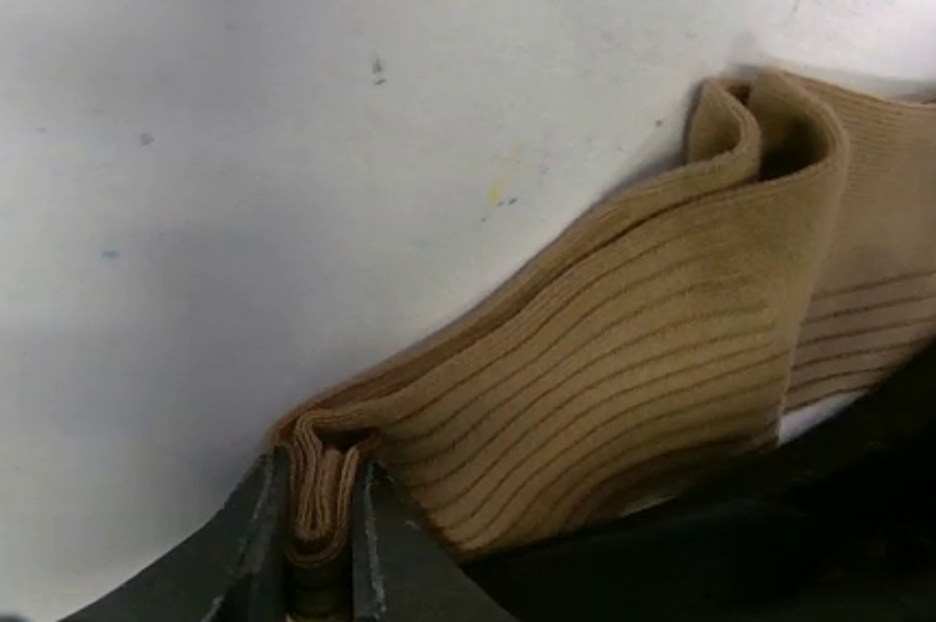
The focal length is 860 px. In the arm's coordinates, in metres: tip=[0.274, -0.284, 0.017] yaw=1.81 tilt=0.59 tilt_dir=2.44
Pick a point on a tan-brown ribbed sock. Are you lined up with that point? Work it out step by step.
Tan-brown ribbed sock: at (830, 220)
Where the gripper would land: (326, 478)
Error right in the image ≈ 0.094 m
Error up in the image ≈ 0.038 m
Image right, in the arm's axes = (cos(yaw), sin(yaw)) = (cos(1.81), sin(1.81)) = (-0.237, 0.972)
Image up, in the arm's axes = (-sin(yaw), cos(yaw)) = (-0.972, -0.237)
Move = error right × image right + error up × image up = 0.094 × (-0.237, 0.972) + 0.038 × (-0.972, -0.237) = (-0.059, 0.082) m
New position = tip + move = (0.274, -0.284) + (-0.059, 0.082) = (0.215, -0.202) m
Length of the move = √((-0.059)² + 0.082²) = 0.101 m
Lined up (within 0.02 m)? 0.101 ≥ 0.02, so no
